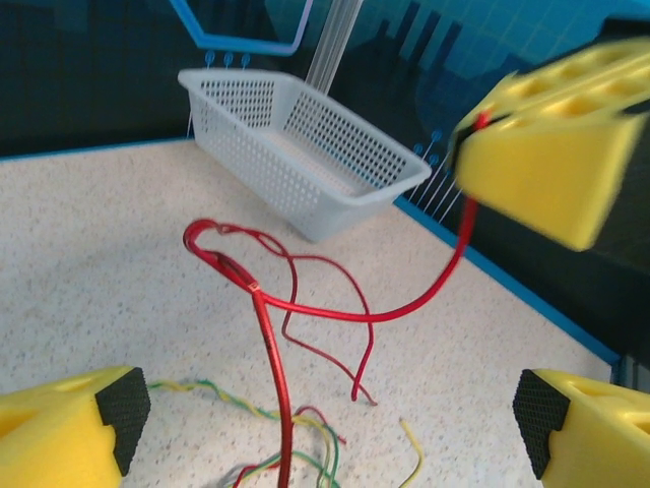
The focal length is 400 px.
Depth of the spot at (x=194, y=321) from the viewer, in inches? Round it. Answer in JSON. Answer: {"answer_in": 15}
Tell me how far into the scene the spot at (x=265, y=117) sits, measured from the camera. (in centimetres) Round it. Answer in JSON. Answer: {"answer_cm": 74}
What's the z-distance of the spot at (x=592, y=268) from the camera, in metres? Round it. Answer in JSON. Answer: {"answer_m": 0.62}
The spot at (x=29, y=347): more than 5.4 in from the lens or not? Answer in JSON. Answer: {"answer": true}
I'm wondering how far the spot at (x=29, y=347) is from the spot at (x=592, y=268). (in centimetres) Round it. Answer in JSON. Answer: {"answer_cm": 73}
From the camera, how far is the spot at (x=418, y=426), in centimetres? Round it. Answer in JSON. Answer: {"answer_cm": 38}
